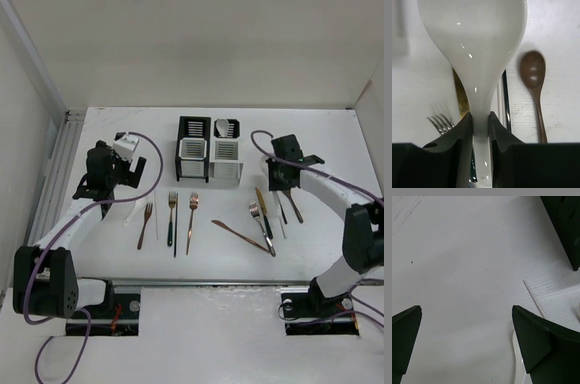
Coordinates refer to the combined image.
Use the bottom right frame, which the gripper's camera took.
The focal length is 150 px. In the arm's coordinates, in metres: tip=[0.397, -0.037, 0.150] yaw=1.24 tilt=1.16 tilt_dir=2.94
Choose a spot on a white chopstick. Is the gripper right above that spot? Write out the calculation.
White chopstick: at (534, 299)
Going straight down, the gripper lands at: (489, 319)
Error right in the picture ≈ 0.078 m
Error up in the picture ≈ 0.031 m
Picture right, in the arm's axes = (cos(yaw), sin(yaw)) = (cos(1.24), sin(1.24)) = (0.325, 0.946)
Picture up, in the arm's axes = (-sin(yaw), cos(yaw)) = (-0.946, 0.325)
Move = error right × picture right + error up × picture up = 0.078 × (0.325, 0.946) + 0.031 × (-0.946, 0.325) = (-0.004, 0.084) m
Goal = tip + move = (0.397, -0.037) + (-0.004, 0.084) = (0.393, 0.047) m
Distance to move = √((-0.004)² + 0.084²) = 0.084 m
Lined up (within 0.02 m)? 0.084 ≥ 0.02, so no
